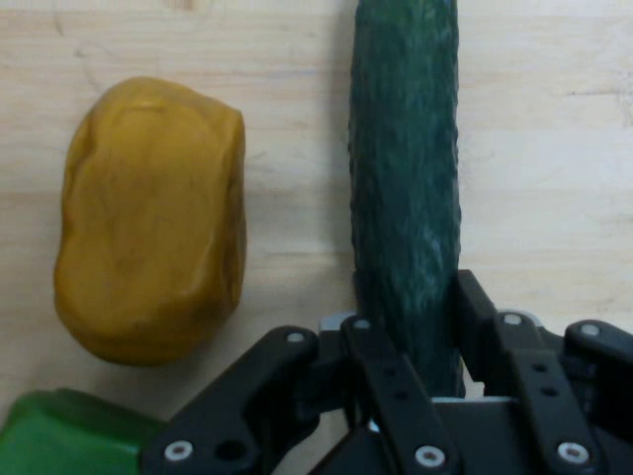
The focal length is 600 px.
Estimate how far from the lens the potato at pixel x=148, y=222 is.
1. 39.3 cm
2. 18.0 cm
2.

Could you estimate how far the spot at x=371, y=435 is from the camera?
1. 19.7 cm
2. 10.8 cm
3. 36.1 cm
2.

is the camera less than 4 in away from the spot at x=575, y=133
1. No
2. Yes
1.

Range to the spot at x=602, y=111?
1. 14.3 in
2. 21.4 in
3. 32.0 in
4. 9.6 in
4.

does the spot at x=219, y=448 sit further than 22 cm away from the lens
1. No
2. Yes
1.

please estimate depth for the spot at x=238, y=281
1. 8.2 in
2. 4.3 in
1.

